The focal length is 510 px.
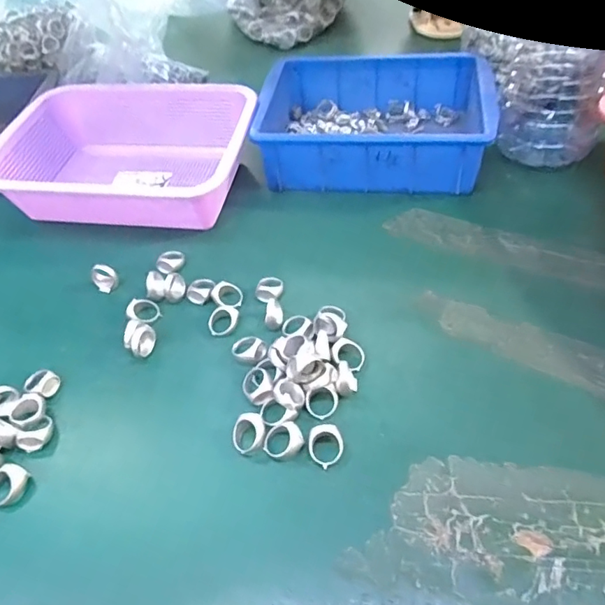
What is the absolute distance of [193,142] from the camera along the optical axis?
1.973 ft

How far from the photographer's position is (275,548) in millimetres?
329

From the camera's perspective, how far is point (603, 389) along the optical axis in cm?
37.2

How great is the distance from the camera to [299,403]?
0.376 m

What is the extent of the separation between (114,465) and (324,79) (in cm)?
48.7

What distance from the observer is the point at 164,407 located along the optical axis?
392 mm

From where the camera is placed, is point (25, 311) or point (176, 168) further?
point (176, 168)

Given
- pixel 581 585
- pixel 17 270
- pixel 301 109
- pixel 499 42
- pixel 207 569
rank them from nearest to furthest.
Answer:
pixel 581 585
pixel 207 569
pixel 17 270
pixel 499 42
pixel 301 109

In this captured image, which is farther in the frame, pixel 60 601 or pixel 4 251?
pixel 4 251

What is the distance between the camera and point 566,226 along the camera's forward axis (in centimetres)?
48.8

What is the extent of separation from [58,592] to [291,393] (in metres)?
0.195

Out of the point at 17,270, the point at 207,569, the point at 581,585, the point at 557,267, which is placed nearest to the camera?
the point at 581,585

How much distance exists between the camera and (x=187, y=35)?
84.9cm

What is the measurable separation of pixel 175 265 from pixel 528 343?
1.057ft

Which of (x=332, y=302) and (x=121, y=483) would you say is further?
(x=332, y=302)

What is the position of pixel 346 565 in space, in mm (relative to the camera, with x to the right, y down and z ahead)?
(27, 162, 314)

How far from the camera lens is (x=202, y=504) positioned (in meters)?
0.349

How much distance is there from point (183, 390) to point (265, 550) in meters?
0.136

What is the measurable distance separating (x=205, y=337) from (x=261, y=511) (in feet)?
0.511

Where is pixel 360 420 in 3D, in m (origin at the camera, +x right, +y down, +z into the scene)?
(0.043, 0.087, 0.375)

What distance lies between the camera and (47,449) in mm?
381

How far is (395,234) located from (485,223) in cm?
8.8

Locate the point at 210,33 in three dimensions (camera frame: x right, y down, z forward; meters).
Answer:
(-0.153, -0.449, 0.848)
